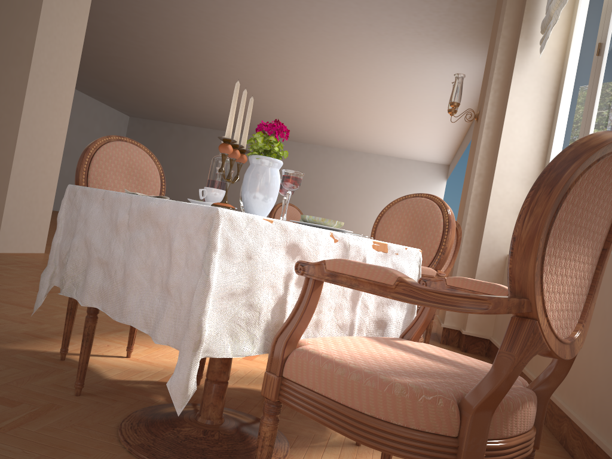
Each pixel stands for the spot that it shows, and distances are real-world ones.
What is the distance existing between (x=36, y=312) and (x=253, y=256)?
7.09ft

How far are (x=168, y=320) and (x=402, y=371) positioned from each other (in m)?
0.49

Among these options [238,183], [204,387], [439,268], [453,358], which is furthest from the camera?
[238,183]

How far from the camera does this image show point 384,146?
17.2 metres

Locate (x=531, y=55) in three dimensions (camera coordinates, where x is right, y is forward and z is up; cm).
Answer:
(173, 407, 138)

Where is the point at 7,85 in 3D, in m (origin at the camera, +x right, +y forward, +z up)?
(-2.72, 4.83, 1.37)

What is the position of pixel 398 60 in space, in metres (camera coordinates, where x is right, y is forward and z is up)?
(1.63, 9.33, 3.09)

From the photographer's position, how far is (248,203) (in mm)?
1514

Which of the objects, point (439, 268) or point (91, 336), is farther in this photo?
point (439, 268)

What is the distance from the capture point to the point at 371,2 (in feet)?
24.0

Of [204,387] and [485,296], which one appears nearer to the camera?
[485,296]

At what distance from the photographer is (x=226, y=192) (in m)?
1.37

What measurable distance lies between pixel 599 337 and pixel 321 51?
850 centimetres

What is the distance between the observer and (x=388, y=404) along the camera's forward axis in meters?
0.92

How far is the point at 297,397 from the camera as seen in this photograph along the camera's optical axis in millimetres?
1049

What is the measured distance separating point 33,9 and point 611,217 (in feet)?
17.2

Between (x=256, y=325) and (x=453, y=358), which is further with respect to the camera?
(x=453, y=358)

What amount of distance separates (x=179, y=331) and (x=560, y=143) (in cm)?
343

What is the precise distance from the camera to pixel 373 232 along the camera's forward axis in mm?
2356

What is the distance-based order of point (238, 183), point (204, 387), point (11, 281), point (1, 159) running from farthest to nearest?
point (238, 183) → point (1, 159) → point (11, 281) → point (204, 387)

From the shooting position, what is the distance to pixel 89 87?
54.2 ft

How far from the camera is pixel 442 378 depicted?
3.34 feet

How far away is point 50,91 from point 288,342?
494 centimetres
